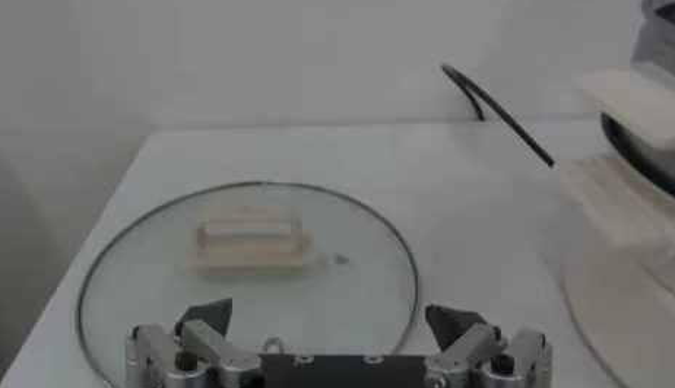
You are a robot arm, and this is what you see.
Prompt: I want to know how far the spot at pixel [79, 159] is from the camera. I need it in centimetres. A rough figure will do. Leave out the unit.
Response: 64

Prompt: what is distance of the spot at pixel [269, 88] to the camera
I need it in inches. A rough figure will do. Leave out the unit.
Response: 24

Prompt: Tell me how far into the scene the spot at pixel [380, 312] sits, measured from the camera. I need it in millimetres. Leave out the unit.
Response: 373

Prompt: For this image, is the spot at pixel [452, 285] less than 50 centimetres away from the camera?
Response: yes

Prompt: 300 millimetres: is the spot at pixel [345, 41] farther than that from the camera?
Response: yes

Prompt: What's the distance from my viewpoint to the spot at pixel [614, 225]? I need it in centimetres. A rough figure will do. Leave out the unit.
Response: 26

